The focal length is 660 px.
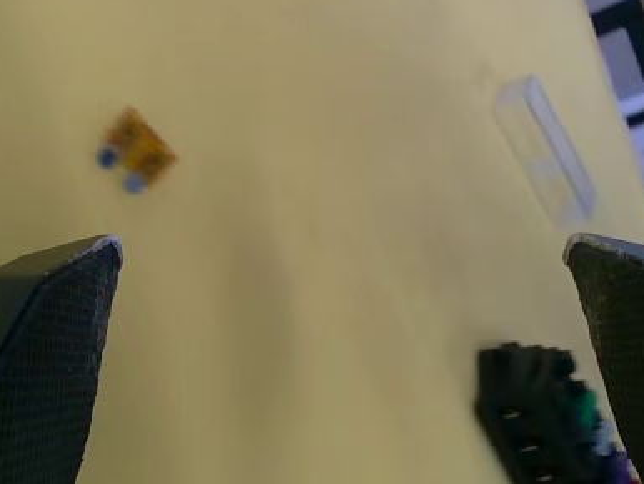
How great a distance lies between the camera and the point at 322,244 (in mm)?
232

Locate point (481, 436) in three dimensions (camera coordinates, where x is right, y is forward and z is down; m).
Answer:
(0.066, 0.281, 0.080)

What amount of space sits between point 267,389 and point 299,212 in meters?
0.065

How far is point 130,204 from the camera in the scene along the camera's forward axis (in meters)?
0.172

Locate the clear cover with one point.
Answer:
(546, 147)

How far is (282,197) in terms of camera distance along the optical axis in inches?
8.75

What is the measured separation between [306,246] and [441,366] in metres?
0.088

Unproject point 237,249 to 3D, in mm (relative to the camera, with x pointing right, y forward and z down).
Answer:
(-26, 197, 2)

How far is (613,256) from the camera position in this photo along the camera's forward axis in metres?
0.089

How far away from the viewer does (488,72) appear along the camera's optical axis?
0.435 m

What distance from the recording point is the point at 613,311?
0.090 meters

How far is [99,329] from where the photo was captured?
0.092 metres

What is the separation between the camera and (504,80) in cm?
45.3

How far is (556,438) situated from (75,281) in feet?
0.776
